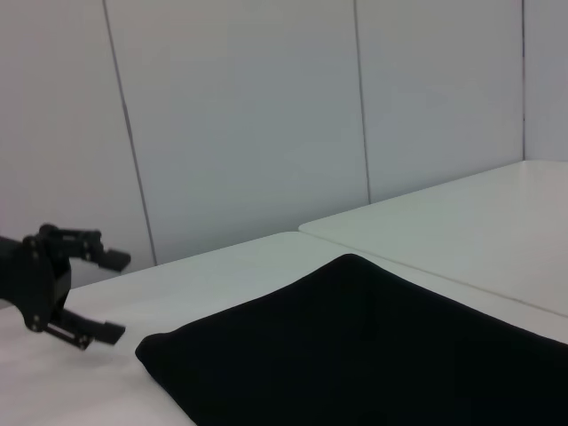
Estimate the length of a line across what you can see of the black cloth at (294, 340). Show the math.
True size ~ 35.2 cm
Edges: (143, 341), (548, 339)
Size in the image = sqrt((548 - 143)**2 + (341 - 339)**2) = 405 px
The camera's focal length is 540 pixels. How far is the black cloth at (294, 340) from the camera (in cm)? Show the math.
Depth = focal length * true size / size in the image = 540 * 35.2 / 405 = 46.9 cm
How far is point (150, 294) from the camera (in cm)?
65.2
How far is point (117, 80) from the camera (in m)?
0.740
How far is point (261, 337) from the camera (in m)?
0.492
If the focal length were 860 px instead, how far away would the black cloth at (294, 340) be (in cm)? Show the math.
Depth = focal length * true size / size in the image = 860 * 35.2 / 405 = 74.7 cm
